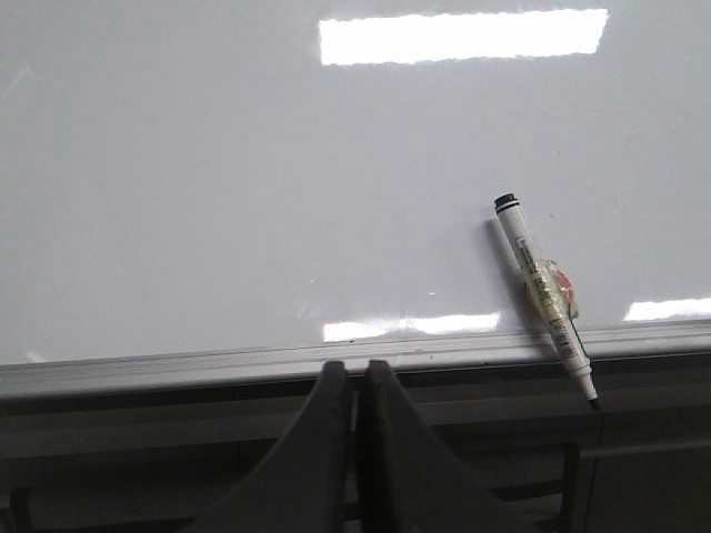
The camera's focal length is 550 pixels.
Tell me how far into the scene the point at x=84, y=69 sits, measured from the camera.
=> about 35.1 centimeters
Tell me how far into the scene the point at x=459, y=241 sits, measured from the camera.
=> about 35.3 centimeters
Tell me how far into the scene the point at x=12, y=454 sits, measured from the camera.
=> about 34.1 centimeters
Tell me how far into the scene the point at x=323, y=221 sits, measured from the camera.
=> about 34.6 centimeters
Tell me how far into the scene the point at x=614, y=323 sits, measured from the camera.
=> about 35.2 centimeters
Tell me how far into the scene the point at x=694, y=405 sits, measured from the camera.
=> about 41.3 centimeters
